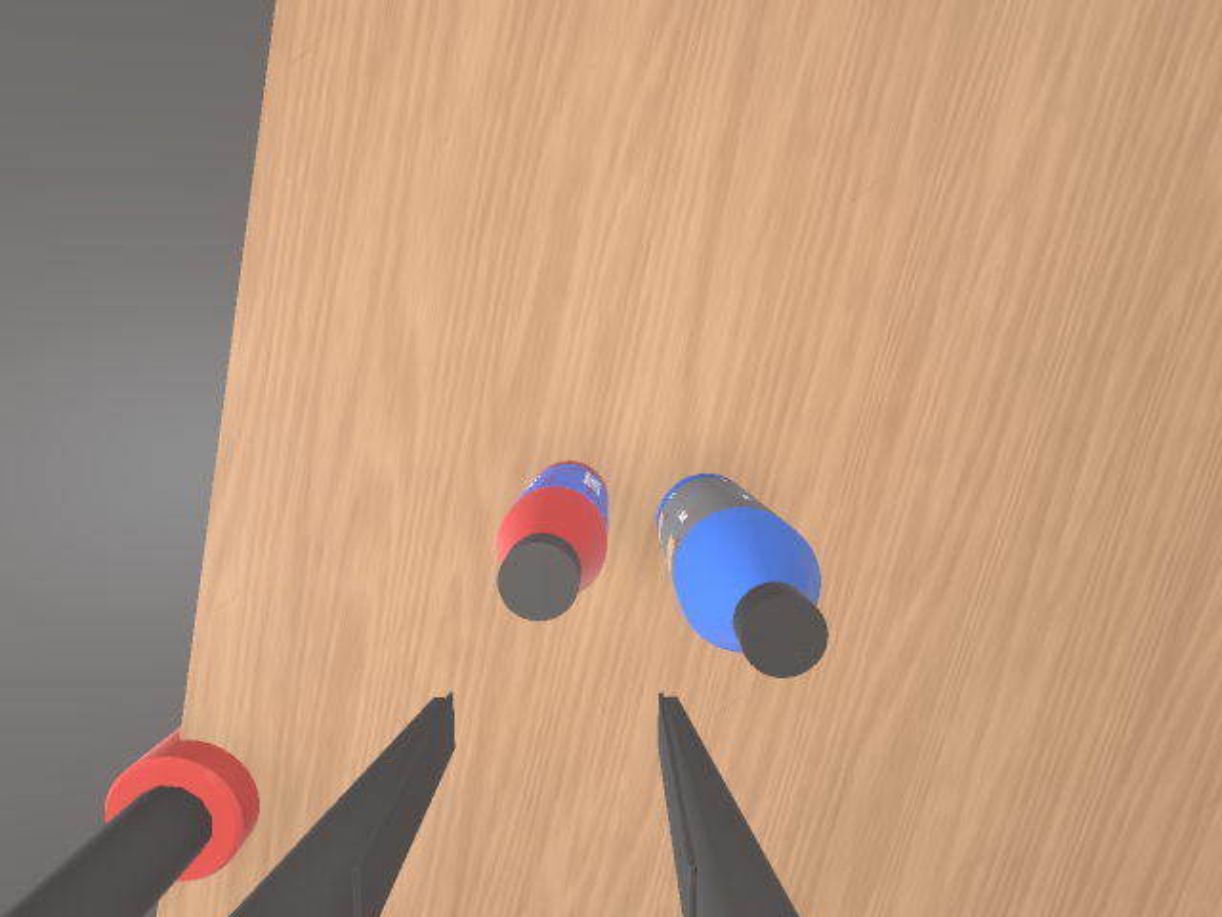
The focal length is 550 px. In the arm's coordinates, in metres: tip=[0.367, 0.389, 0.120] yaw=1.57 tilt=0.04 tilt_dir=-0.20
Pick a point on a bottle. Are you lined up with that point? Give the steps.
Bottle: at (547, 558)
Spot straight below the gripper: (586, 540)
Gap right in the image ≈ -0.013 m
Gap up in the image ≈ 0.002 m
Image right, in the arm's axes = (cos(yaw), sin(yaw)) = (cos(1.57), sin(1.57)) = (0.001, 1.000)
Image up, in the arm's axes = (-sin(yaw), cos(yaw)) = (-1.000, 0.001)
Move = gap right × image right + gap up × image up = -0.013 × (0.001, 1.000) + 0.002 × (-1.000, 0.001) = (-0.002, -0.013) m
Target = tip + move = (0.367, 0.389) + (-0.002, -0.013) = (0.365, 0.376) m
Length of the move = √((-0.002)² + (-0.013)²) = 0.013 m
Lined up (within 0.02 m)? 0.013 < 0.02, so yes
